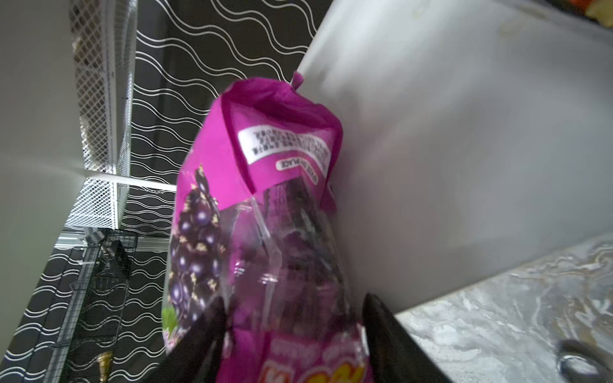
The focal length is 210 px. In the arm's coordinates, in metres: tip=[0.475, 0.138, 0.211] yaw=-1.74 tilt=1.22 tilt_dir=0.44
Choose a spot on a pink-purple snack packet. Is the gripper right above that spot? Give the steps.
Pink-purple snack packet: at (265, 199)
Going straight down, the gripper lands at: (472, 295)
Gap right in the picture: about 0.015 m (measured in the arm's xy plane; from this camera angle, the point appears left of the landing spot)
Gap up in the picture: about 0.038 m
Picture right, in the arm's axes = (cos(yaw), sin(yaw)) = (cos(-1.74), sin(-1.74)) = (-0.168, -0.986)
Picture up, in the arm's axes = (-sin(yaw), cos(yaw)) = (0.986, -0.168)
Move = gap right * picture right + gap up * picture up = 0.015 * (-0.168, -0.986) + 0.038 * (0.986, -0.168) = (0.035, -0.021) m
Target = tip + move = (0.475, 0.138) + (0.035, -0.021) = (0.510, 0.117) m
Length of the move = sqrt(0.035^2 + (-0.021)^2) = 0.041 m
Lined up (within 0.02 m)? 0.041 >= 0.02, so no
